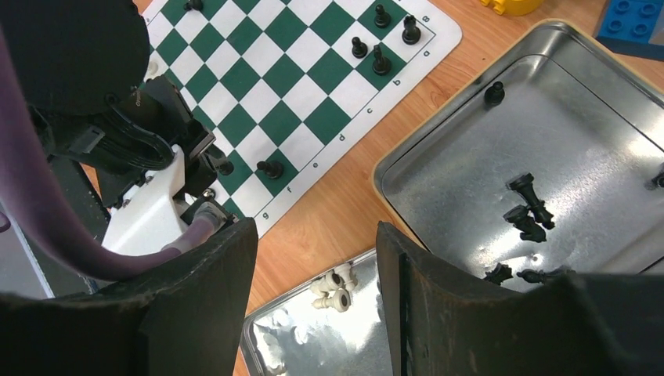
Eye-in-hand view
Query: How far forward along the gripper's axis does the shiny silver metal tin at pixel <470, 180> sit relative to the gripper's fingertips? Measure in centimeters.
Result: 10.9 cm from the fingertips.
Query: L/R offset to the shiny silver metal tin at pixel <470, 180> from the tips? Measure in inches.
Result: Best guess: 5.1 in right.
